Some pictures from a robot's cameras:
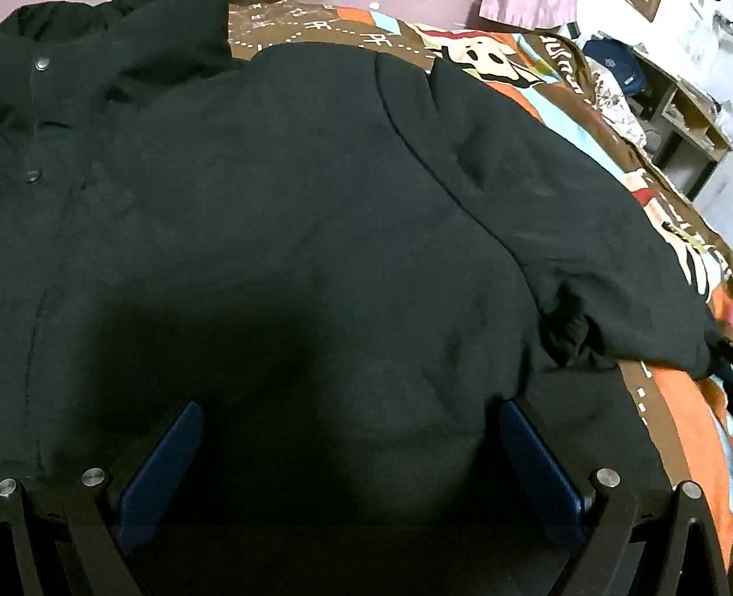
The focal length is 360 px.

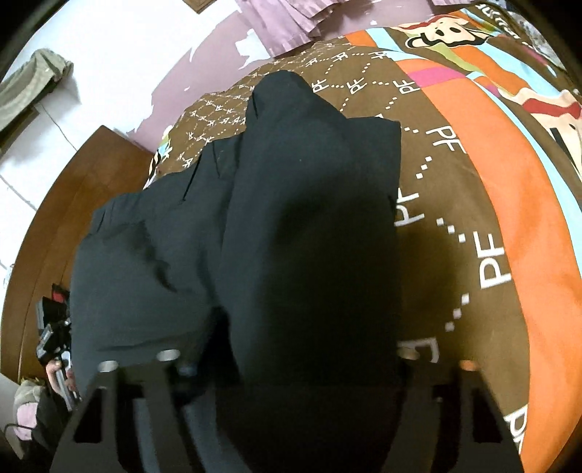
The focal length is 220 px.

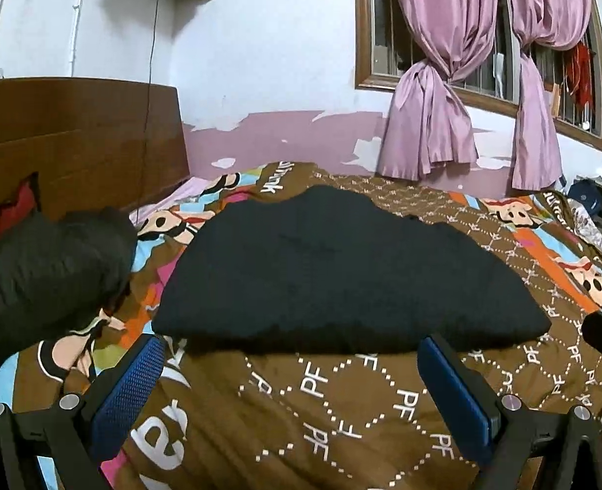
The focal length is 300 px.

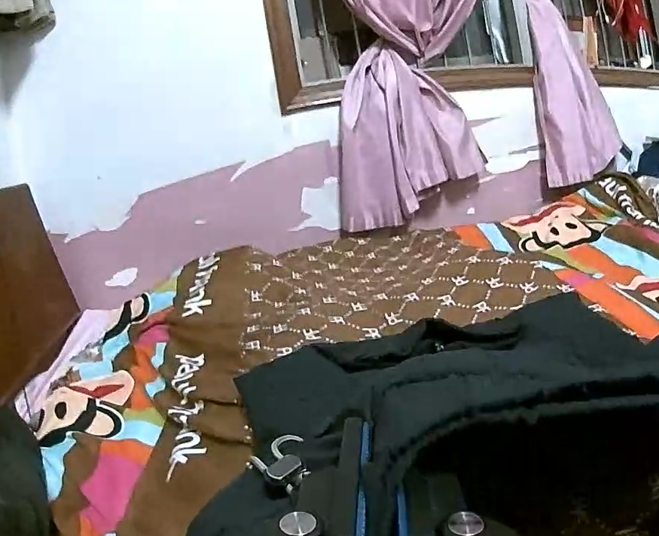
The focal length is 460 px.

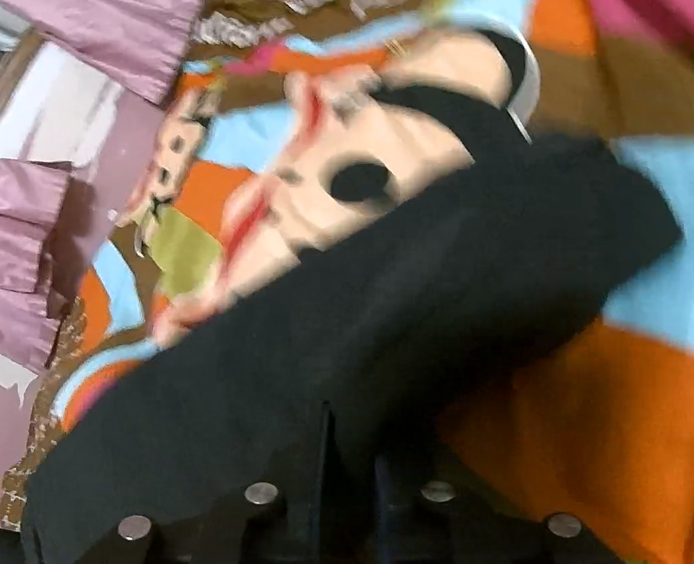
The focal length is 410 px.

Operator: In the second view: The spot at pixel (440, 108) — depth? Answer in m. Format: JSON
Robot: {"answer_m": 0.148}
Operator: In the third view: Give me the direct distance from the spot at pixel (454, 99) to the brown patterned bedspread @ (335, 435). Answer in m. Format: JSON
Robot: {"answer_m": 1.599}
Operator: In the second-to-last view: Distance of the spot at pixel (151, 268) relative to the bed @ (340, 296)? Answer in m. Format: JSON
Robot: {"answer_m": 0.857}
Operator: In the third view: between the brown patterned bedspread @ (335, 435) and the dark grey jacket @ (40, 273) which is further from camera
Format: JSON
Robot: {"answer": "dark grey jacket"}
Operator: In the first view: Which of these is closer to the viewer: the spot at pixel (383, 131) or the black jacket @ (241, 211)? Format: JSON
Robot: {"answer": "black jacket @ (241, 211)"}
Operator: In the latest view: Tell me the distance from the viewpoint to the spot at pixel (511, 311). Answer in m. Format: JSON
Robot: {"answer_m": 0.115}
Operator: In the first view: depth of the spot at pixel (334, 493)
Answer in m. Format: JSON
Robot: {"answer_m": 0.091}
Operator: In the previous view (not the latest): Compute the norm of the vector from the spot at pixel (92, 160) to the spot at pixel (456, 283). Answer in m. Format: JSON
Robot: {"answer_m": 1.334}
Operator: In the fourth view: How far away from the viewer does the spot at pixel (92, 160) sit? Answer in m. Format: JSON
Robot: {"answer_m": 1.519}
